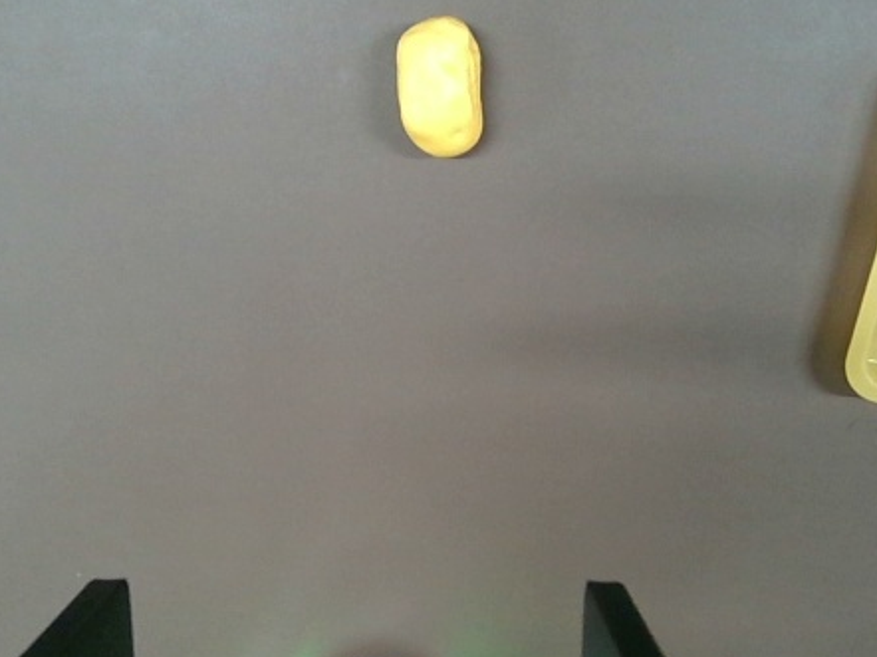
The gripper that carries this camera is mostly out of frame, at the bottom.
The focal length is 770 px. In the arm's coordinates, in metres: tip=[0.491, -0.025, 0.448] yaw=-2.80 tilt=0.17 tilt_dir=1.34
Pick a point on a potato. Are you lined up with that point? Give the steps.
Potato: pixel (437, 54)
Going straight down, the gripper lands at: (446, 289)
Gap right in the image: about -0.001 m
Gap up in the image: about 0.166 m
Image right, in the arm's axes = (cos(yaw), sin(yaw)) = (cos(-2.80), sin(-2.80)) = (-0.942, -0.335)
Image up, in the arm's axes = (-sin(yaw), cos(yaw)) = (0.335, -0.942)
Move = gap right * image right + gap up * image up = -0.001 * (-0.942, -0.335) + 0.166 * (0.335, -0.942) = (0.057, -0.156) m
New position = tip + move = (0.491, -0.025) + (0.057, -0.156) = (0.548, -0.181) m
Distance to move = sqrt(0.057^2 + (-0.156)^2) = 0.166 m
Lined up (within 0.02 m)? 0.166 >= 0.02, so no
